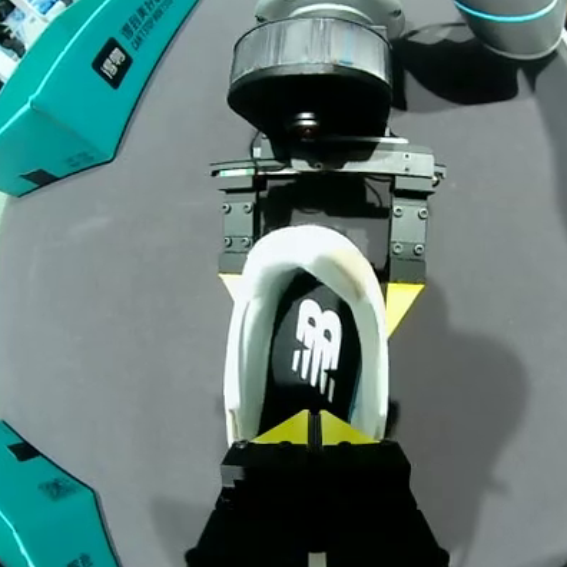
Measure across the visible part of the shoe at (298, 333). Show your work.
Actual size: about 7.4 cm
Edges: (228, 336), (386, 330)
Size in pixels = sqrt((386 - 228)^2 + (336 - 330)^2) = 158 px
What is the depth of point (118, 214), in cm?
24.9
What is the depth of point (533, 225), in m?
0.213
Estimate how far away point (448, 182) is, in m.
0.222
